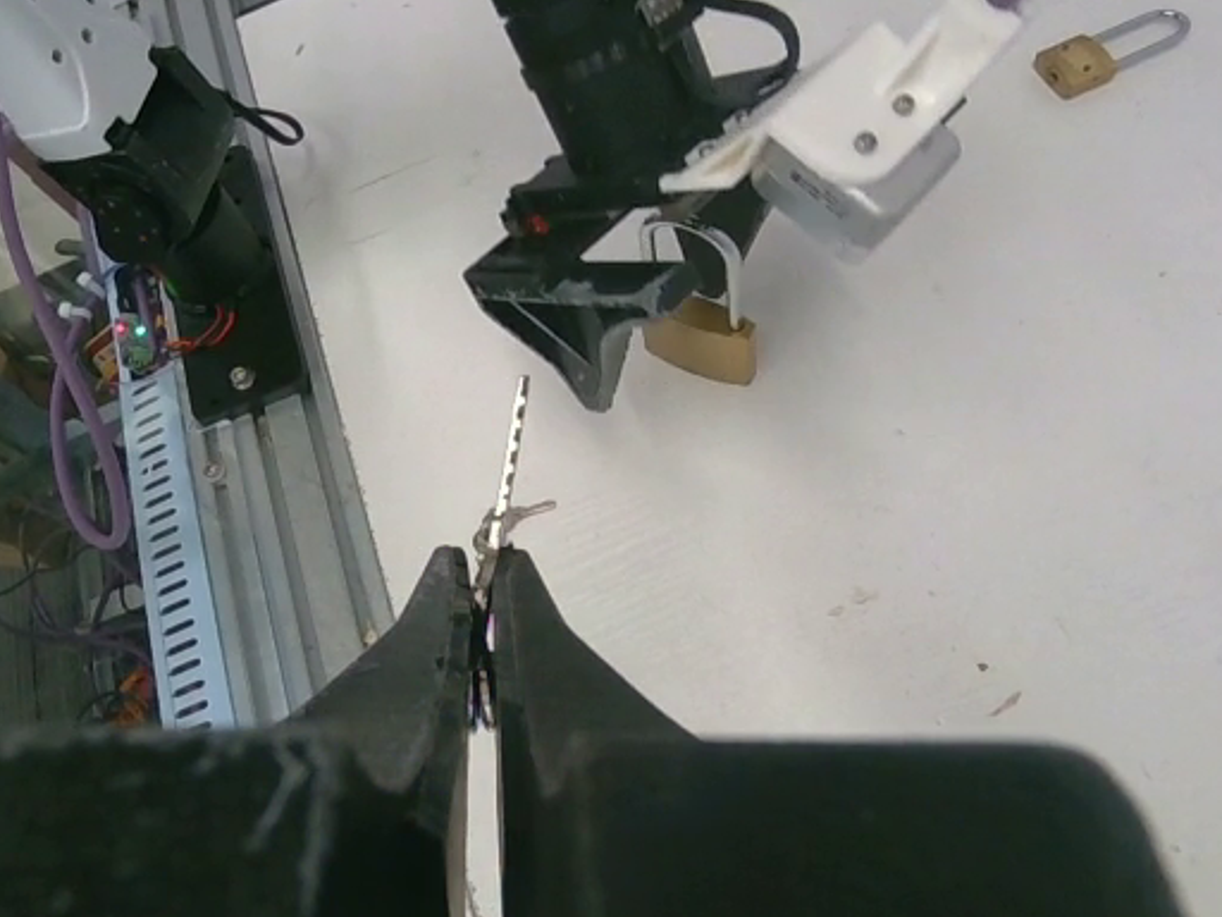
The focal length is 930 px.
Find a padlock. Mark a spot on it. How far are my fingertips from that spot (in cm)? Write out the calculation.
Where the fingertips would meet: pixel (486, 568), depth ≈ 14.9 cm
Padlock: pixel (1072, 68), depth ≈ 47.8 cm
Forward = object depth − fingertip depth = 47.8 − 14.9 = 32.9 cm
Right of the fingertips ≈ 30.2 cm
Down from the fingertips ≈ -22.0 cm
Straight-line distance = √(forward² + right² + down²) = √(32.9² + 30.2² + (-22.0)²) = 49.8 cm
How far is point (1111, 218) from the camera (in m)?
0.449
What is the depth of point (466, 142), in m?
0.570
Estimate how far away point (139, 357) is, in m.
0.562
